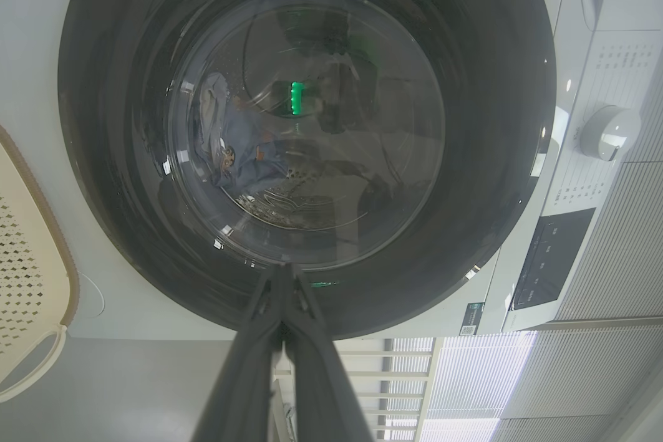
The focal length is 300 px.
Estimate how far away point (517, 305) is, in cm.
42.8
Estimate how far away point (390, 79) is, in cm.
31.2
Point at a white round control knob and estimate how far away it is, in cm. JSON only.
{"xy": [611, 129], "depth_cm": 29.3}
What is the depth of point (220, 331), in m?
0.485
